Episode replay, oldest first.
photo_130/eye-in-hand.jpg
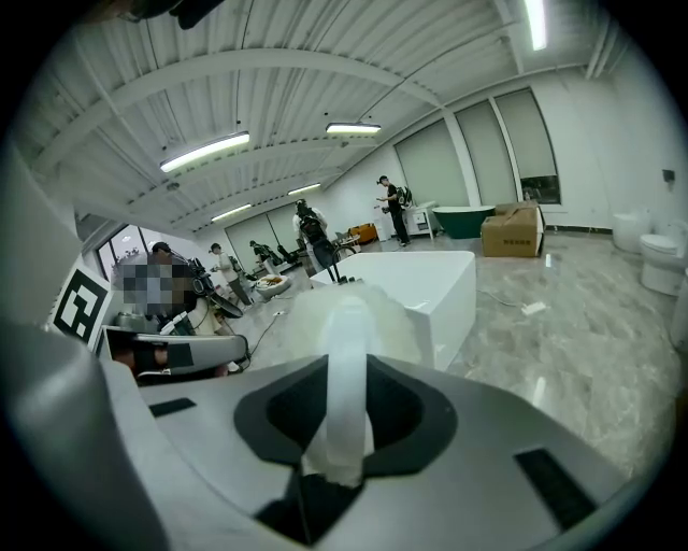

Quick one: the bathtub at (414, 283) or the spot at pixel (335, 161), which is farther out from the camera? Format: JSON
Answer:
{"result": "spot at pixel (335, 161)"}
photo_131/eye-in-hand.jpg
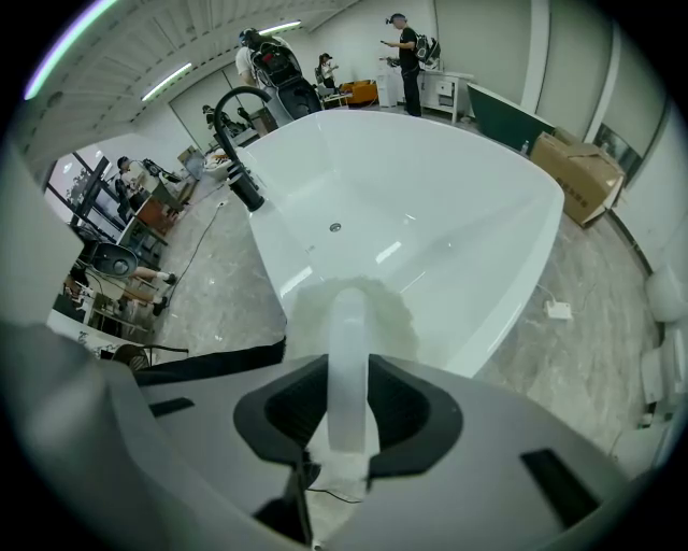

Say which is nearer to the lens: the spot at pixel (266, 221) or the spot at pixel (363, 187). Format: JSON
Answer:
{"result": "spot at pixel (266, 221)"}
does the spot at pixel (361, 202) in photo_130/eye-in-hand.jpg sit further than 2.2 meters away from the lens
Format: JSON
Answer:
{"result": true}
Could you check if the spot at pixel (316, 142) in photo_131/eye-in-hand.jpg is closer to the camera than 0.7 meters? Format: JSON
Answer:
{"result": false}
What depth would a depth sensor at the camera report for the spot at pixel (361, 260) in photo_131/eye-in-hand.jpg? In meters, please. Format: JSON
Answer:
{"result_m": 0.7}
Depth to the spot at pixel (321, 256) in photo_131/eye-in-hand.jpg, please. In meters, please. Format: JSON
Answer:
{"result_m": 0.8}
